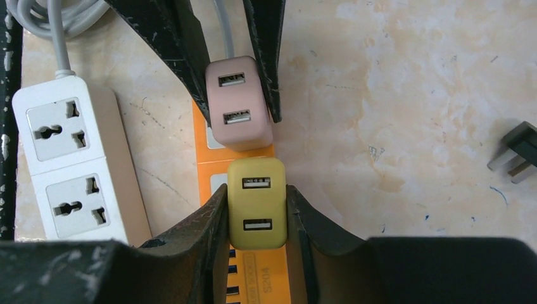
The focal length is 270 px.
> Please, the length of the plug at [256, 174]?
4 centimeters.
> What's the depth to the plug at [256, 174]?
12 centimeters.
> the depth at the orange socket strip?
16 centimeters.
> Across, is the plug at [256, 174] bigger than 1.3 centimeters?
Yes.
